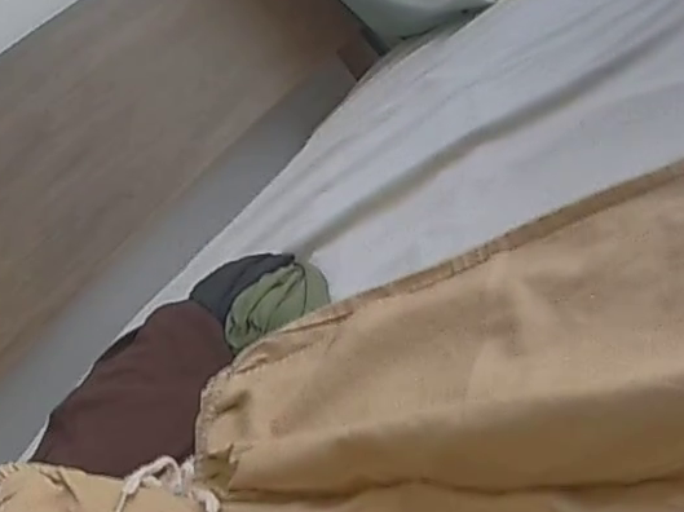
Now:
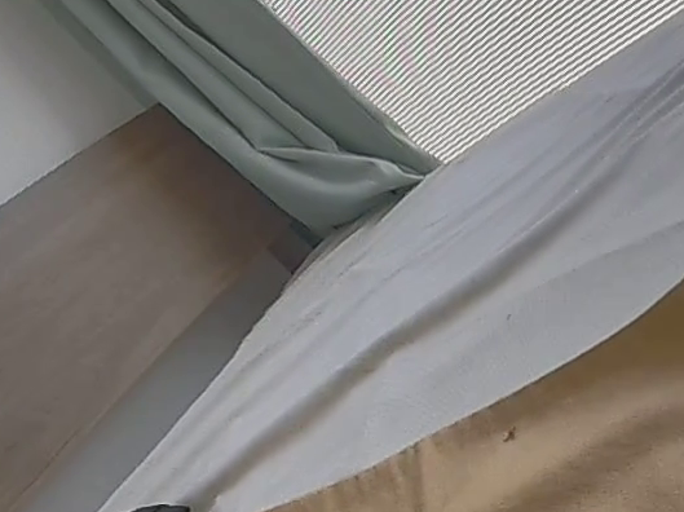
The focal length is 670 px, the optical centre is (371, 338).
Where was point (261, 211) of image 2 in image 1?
[336, 15]
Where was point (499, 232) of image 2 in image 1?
[574, 58]
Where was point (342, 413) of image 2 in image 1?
[432, 187]
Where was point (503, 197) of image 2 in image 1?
[578, 29]
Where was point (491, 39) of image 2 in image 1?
out of view
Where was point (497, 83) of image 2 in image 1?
out of view
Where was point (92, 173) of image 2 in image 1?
out of view
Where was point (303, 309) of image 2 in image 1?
[377, 107]
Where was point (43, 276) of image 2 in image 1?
[133, 57]
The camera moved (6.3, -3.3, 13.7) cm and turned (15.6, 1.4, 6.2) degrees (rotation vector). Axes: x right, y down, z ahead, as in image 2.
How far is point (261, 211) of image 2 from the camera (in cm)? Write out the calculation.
In image 1: (336, 15)
Lens distortion: too large to triangulate
Depth ≈ 141.5 cm
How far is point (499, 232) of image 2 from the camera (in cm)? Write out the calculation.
In image 1: (574, 58)
Lens distortion: too large to triangulate
Depth ≈ 63.0 cm
